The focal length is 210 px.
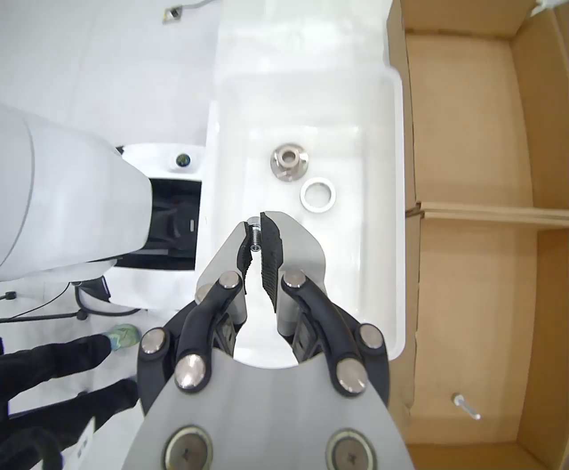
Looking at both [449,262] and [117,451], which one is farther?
[117,451]

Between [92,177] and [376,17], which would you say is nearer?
[92,177]

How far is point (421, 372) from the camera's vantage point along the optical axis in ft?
0.891

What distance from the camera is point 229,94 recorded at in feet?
0.981

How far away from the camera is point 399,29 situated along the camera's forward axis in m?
0.261

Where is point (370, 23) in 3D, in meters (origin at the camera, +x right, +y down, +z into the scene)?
(0.155, -0.328, 0.320)

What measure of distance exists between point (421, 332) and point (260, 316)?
0.730 ft

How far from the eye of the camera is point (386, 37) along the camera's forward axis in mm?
312

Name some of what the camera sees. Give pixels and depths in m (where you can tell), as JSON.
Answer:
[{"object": "small bolt", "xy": [254, 238]}, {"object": "white tray", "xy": [398, 156], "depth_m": 0.219}]

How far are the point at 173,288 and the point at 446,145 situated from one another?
729 millimetres

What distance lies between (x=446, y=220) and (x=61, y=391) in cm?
194.4

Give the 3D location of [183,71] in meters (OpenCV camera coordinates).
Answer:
(-0.467, -0.806, 1.081)

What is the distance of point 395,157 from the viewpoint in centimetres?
22.1

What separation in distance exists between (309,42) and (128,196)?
37.7 centimetres

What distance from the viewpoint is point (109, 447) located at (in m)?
1.062

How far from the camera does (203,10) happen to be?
42.42 inches

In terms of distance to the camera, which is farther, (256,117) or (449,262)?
(256,117)

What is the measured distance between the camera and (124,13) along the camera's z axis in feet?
3.894
